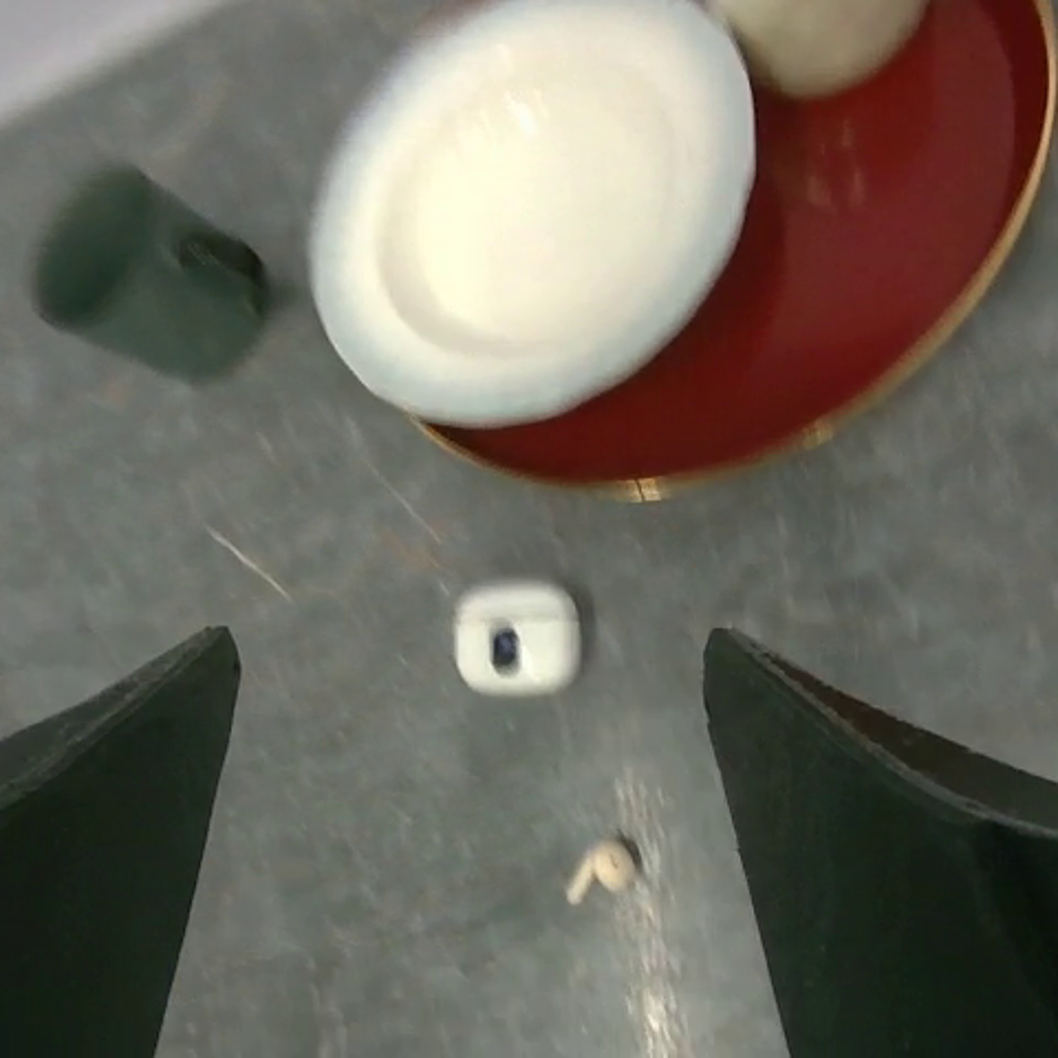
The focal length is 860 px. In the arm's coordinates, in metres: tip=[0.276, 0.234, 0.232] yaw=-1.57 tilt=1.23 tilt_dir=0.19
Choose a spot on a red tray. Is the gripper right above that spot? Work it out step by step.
Red tray: at (898, 181)
Spot straight below the gripper: (738, 734)
Offset right in the image ≈ 0.087 m
Offset up in the image ≈ 0.207 m
Image right, in the arm's axes = (cos(yaw), sin(yaw)) = (cos(-1.57), sin(-1.57)) = (0.001, -1.000)
Image up, in the arm's axes = (-sin(yaw), cos(yaw)) = (1.000, 0.001)
Move = offset right * image right + offset up * image up = 0.087 * (0.001, -1.000) + 0.207 * (1.000, 0.001) = (0.207, -0.087) m
Goal = tip + move = (0.276, 0.234) + (0.207, -0.087) = (0.483, 0.147) m
Length of the move = sqrt(0.207^2 + (-0.087)^2) = 0.225 m
Lined up (within 0.02 m)? 0.225 >= 0.02, so no
